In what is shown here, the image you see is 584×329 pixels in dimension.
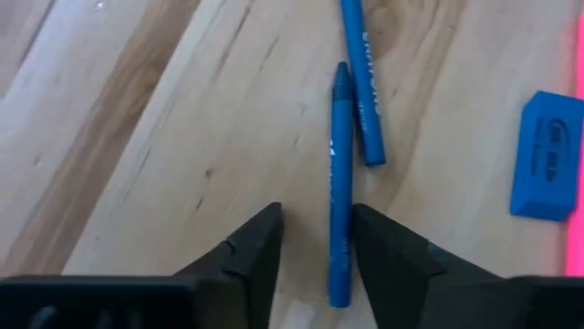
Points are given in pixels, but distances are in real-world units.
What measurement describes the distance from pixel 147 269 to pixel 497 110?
0.464ft

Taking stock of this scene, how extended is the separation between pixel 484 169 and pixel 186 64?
0.117m

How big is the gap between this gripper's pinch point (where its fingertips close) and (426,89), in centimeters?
6.3

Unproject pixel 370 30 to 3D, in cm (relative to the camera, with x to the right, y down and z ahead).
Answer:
(2.9, -5.1, 10.9)

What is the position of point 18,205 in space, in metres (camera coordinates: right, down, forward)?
(-0.092, 0.013, 0.098)

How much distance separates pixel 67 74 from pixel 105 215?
5.0 cm

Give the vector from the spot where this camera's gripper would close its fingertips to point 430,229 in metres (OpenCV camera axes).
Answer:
(0.041, 0.004, 0.000)

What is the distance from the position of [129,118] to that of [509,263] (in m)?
0.150

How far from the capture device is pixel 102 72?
101mm

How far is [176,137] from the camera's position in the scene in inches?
4.04

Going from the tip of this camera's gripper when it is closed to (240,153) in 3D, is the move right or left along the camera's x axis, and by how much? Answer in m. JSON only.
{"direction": "left", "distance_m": 0.029}

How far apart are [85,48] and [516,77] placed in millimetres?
159

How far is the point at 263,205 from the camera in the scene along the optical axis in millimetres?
105

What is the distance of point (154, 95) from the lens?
102 mm

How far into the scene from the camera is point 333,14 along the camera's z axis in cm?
10.8

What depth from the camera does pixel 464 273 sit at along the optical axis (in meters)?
0.060

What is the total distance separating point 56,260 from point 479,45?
0.171 m

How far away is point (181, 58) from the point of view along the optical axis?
10.3 centimetres

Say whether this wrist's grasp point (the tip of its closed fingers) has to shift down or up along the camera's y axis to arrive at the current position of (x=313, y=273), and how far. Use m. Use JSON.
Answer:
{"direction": "down", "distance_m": 0.019}

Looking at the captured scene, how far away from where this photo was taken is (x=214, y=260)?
6.5 centimetres

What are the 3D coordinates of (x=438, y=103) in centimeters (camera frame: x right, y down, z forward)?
(5.4, -2.4, 11.1)

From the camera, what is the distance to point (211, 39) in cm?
10.4
